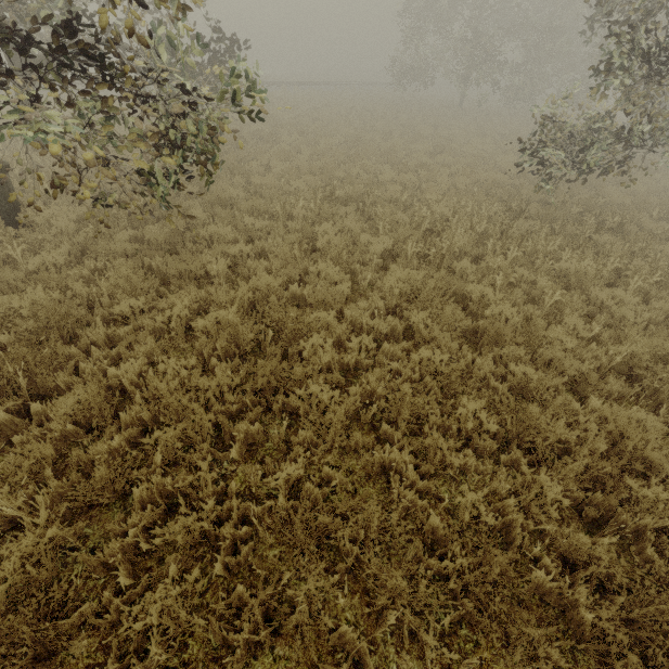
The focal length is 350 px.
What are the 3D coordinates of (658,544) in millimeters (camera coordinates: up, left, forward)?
(-2110, -3255, 3445)

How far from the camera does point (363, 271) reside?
276 inches

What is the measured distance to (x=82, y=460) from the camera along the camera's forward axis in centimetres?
354

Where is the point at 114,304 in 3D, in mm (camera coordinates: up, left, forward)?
(489, 3543, 5636)

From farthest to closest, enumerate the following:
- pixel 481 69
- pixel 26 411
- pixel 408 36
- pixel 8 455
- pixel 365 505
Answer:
pixel 408 36
pixel 481 69
pixel 26 411
pixel 8 455
pixel 365 505

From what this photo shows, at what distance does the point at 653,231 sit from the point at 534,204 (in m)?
3.15

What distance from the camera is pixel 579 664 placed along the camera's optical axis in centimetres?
275

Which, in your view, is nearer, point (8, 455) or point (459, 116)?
point (8, 455)

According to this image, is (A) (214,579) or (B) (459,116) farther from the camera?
(B) (459,116)

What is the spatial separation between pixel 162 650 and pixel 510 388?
4730mm

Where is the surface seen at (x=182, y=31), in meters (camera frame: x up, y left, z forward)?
(2.94, 1.47, 3.39)

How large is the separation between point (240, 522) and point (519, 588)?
2.65m

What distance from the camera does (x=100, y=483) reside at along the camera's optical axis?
321 cm

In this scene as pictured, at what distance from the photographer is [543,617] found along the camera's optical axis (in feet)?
9.73

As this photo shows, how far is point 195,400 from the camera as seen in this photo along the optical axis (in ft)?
13.8

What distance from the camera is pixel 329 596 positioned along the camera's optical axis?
2989 mm

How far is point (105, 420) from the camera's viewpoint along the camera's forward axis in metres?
4.12

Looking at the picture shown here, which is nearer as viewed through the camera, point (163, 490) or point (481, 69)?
point (163, 490)

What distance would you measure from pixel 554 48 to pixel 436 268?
29589 mm

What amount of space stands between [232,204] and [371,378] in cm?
712

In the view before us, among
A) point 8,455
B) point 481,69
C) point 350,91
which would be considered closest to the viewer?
point 8,455

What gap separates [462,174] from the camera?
1230cm
